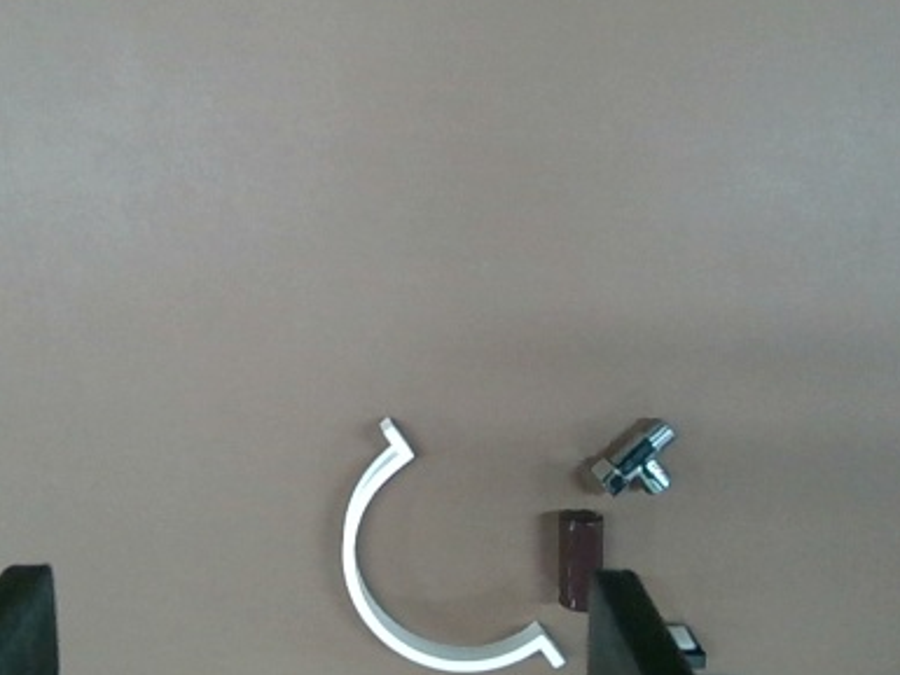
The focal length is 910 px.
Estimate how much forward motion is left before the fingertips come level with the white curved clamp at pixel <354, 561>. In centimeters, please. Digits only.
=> 41.8
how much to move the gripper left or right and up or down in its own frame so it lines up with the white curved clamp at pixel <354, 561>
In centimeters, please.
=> 0.7 left; 16.1 down
